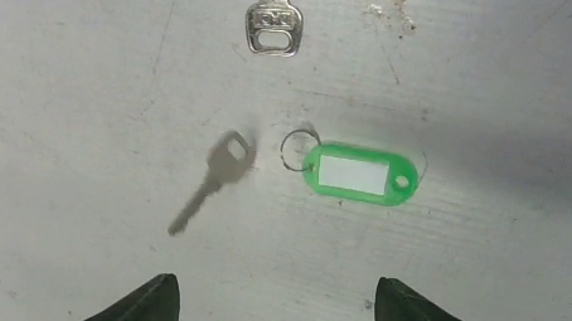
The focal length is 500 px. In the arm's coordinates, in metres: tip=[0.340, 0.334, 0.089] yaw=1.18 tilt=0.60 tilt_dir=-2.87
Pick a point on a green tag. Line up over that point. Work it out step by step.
Green tag: pixel (360, 171)
Where the gripper would land: (352, 199)
Offset right in the image: about 0.003 m
Offset up in the image: about 0.013 m
Image right, in the arm's axes = (cos(yaw), sin(yaw)) = (cos(1.18), sin(1.18)) = (0.381, 0.925)
Image up, in the arm's axes = (-sin(yaw), cos(yaw)) = (-0.925, 0.381)
Move = offset right * image right + offset up * image up = 0.003 * (0.381, 0.925) + 0.013 * (-0.925, 0.381) = (-0.011, 0.008) m
New position = tip + move = (0.340, 0.334) + (-0.011, 0.008) = (0.329, 0.342) m
Distance to move = sqrt((-0.011)^2 + 0.008^2) = 0.014 m
Lined up before moving (within 0.02 m)? 0.014 < 0.02, so yes
